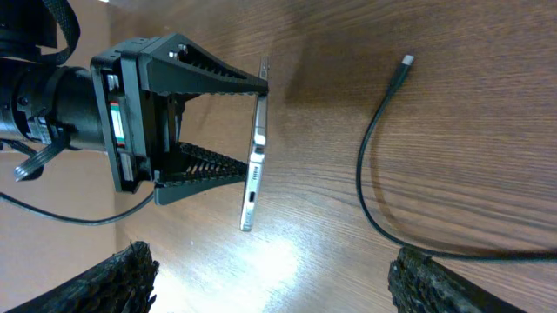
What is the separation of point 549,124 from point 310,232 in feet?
0.68

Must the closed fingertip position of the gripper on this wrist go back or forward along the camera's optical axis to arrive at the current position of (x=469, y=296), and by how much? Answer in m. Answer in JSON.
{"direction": "back", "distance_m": 0.033}

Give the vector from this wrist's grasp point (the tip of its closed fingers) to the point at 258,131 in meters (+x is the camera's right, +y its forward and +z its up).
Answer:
(-0.009, 0.061, 0.048)

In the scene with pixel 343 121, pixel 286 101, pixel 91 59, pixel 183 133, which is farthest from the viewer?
pixel 183 133

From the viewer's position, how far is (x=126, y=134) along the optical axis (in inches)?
7.13

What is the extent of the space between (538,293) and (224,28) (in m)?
0.41

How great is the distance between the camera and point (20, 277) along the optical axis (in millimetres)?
684

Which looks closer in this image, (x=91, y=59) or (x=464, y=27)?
(x=91, y=59)

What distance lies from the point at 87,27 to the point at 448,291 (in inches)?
36.70

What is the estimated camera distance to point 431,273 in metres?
0.07

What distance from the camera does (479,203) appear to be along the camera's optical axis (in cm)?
19.0

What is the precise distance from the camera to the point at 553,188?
0.16 meters

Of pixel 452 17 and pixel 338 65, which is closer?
pixel 452 17

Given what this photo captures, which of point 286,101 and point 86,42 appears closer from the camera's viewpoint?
point 286,101

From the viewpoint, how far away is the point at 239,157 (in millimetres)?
381

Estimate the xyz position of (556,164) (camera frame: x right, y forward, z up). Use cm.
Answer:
(16.3, 16.3, -0.5)

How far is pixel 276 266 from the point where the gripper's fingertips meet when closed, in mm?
263

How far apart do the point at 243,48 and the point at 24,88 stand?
24.1cm

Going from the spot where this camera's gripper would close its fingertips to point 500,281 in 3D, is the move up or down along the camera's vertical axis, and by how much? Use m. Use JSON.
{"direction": "down", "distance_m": 0.048}

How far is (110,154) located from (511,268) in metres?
0.27

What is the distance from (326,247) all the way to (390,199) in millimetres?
86

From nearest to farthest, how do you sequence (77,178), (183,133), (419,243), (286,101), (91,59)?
(91,59) < (419,243) < (286,101) < (183,133) < (77,178)

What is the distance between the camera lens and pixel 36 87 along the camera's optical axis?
7.03 inches

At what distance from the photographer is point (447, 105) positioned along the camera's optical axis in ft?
0.66

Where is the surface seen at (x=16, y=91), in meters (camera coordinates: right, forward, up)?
(-0.164, 0.177, 0.040)

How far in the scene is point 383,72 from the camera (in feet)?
0.77

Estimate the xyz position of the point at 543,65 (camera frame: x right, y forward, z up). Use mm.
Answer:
(158, 165, 53)
